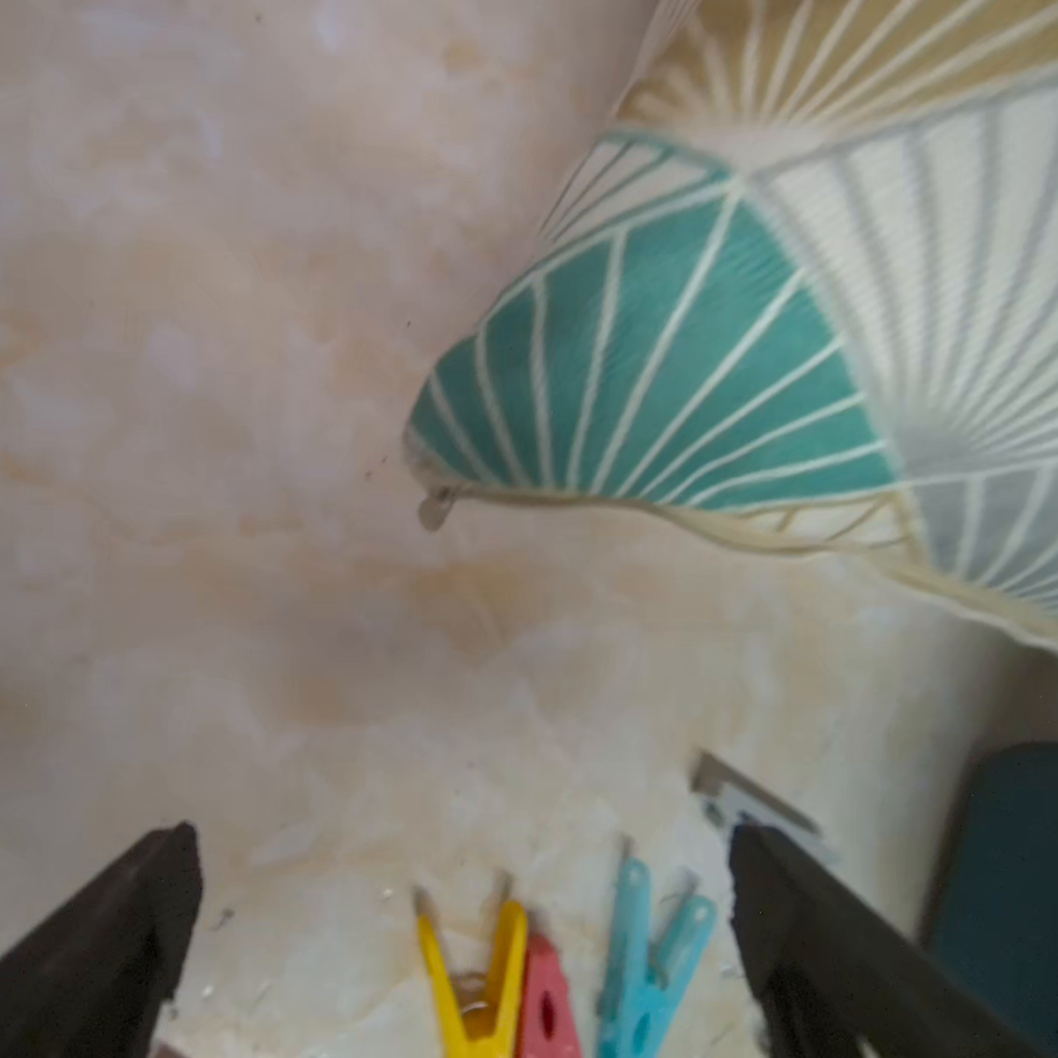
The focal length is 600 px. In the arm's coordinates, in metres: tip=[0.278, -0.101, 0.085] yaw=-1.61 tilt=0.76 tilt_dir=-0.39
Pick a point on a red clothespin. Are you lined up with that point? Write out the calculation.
Red clothespin: pixel (547, 1016)
Spot straight below the gripper: (366, 775)
Error right in the image ≈ 0.051 m
Error up in the image ≈ -0.060 m
Image right, in the arm's axes = (cos(yaw), sin(yaw)) = (cos(-1.61), sin(-1.61)) = (-0.039, -0.999)
Image up, in the arm's axes = (-sin(yaw), cos(yaw)) = (0.999, -0.039)
Move = error right * image right + error up * image up = 0.051 * (-0.039, -0.999) + (-0.060) * (0.999, -0.039) = (-0.062, -0.049) m
New position = tip + move = (0.278, -0.101) + (-0.062, -0.049) = (0.216, -0.150) m
Length of the move = sqrt((-0.062)^2 + (-0.049)^2) = 0.079 m
Lined up (within 0.02 m)? 0.079 >= 0.02, so no
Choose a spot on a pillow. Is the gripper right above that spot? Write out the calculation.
Pillow: pixel (893, 314)
Spot straight below the gripper: (366, 775)
Error right in the image ≈ 0.067 m
Error up in the image ≈ 0.083 m
Image right, in the arm's axes = (cos(yaw), sin(yaw)) = (cos(-1.61), sin(-1.61)) = (-0.039, -0.999)
Image up, in the arm's axes = (-sin(yaw), cos(yaw)) = (0.999, -0.039)
Move = error right * image right + error up * image up = 0.067 * (-0.039, -0.999) + 0.083 * (0.999, -0.039) = (0.080, -0.070) m
New position = tip + move = (0.278, -0.101) + (0.080, -0.070) = (0.358, -0.171) m
Length of the move = sqrt(0.080^2 + (-0.070)^2) = 0.106 m
Lined up (within 0.02 m)? 0.106 >= 0.02, so no
